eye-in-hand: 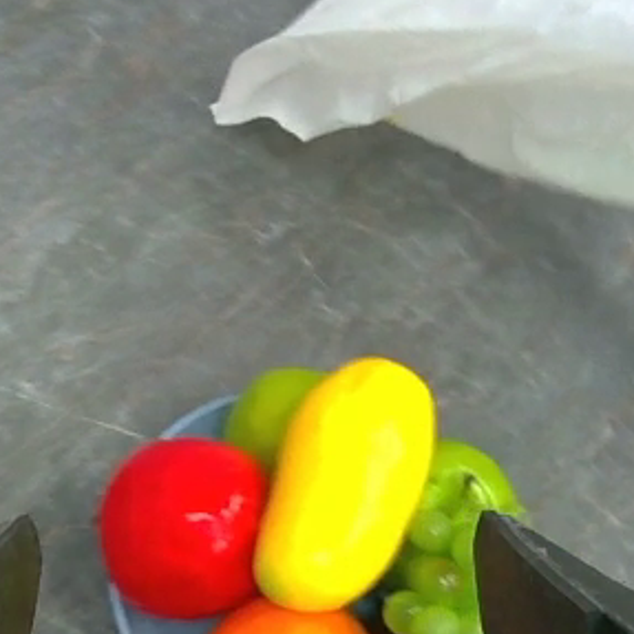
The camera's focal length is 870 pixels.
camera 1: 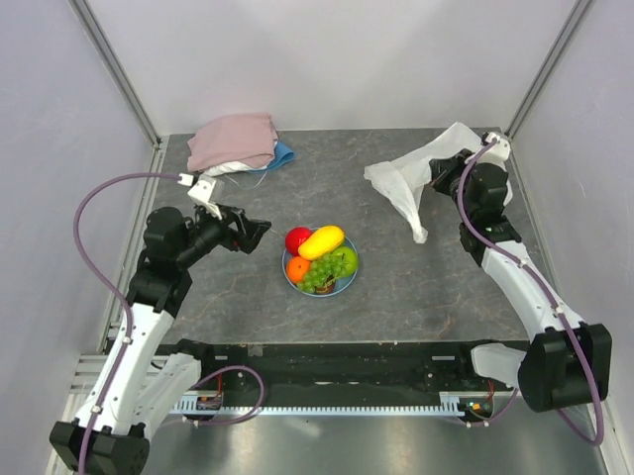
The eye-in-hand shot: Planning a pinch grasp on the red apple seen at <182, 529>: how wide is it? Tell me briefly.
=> It measures about 6.7 centimeters.
